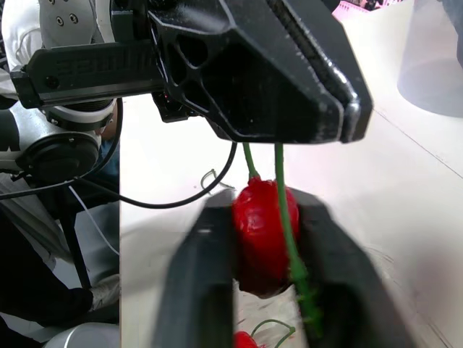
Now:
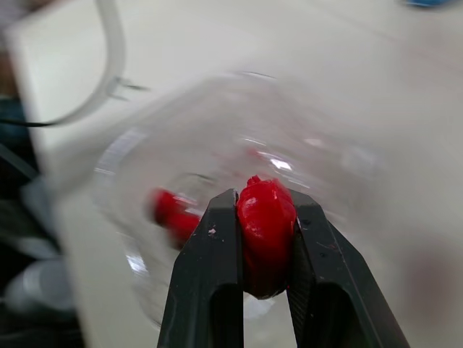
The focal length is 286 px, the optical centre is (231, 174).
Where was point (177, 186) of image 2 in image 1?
[267, 336]
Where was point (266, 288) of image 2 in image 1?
on the gripper
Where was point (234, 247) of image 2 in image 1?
on the gripper
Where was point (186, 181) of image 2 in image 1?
[278, 333]
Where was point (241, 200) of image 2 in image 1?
on the gripper
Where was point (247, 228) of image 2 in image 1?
on the gripper
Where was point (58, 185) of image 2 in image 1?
[137, 276]
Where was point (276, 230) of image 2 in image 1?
on the gripper
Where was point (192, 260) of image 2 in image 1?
on the gripper
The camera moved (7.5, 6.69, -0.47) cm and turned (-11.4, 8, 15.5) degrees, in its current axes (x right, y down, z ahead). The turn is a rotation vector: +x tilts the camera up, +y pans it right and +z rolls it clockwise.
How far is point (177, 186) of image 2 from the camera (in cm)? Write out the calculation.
Same point in image 1: (267, 336)
Lens distortion: small
Without the rotation = (267, 336) rotated by (11.4, -8, -15.5) degrees = (257, 258)
Parallax in x = 257 - 177 = 80 px
Pixels from centre = 257 - 231 = 26 px
Depth = (focal length * move right - pixels from centre * move ahead) / parallax = (286 * 7.5 - 26 * (-0.47)) / 80 = (2145 - (-12.22)) / 80 = 2157.22 / 80 = 27.0 cm
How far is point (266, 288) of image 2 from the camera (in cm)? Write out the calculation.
Same point in image 1: it moves with the camera, so can't triangulate
Depth ~ 7.2 cm
